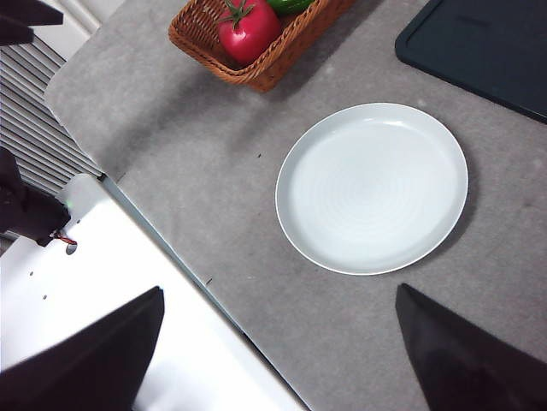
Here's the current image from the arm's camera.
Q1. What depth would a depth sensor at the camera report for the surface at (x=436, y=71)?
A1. 40.9 centimeters

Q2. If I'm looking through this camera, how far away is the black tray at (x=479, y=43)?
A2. 40.6 centimeters

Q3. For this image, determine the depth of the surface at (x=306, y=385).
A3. 34.3 centimeters

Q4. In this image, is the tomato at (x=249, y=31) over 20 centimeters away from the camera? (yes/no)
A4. yes

